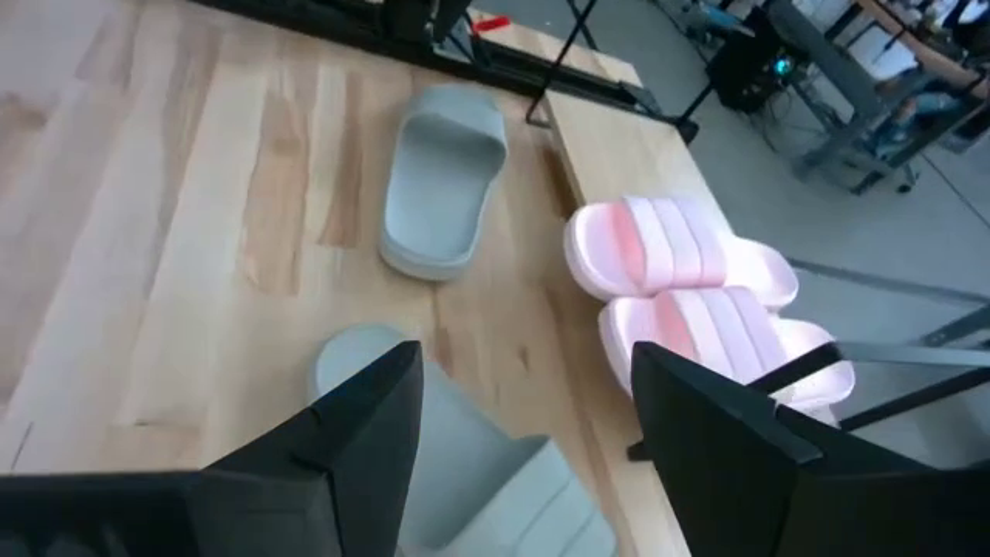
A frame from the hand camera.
If one person said the grey-green slide seen at 452,152 is left of the pink slide seen at 644,245 and another said the pink slide seen at 644,245 is left of the grey-green slide seen at 452,152, which claim would be right, the first claim or the second claim?
A. the second claim
B. the first claim
B. the first claim
Consider two statements: the grey-green slide seen at 452,152 is to the right of the pink slide seen at 644,245, and the grey-green slide seen at 452,152 is to the left of the pink slide seen at 644,245. Which statement holds, the second claim or the first claim?
A. the first claim
B. the second claim
B. the second claim
If a gradient fades the image to black at its bottom edge, which of the grey-green slide seen at 452,152 or the pink slide seen at 644,245 would be dimmed more?
A. the pink slide
B. the grey-green slide
A. the pink slide
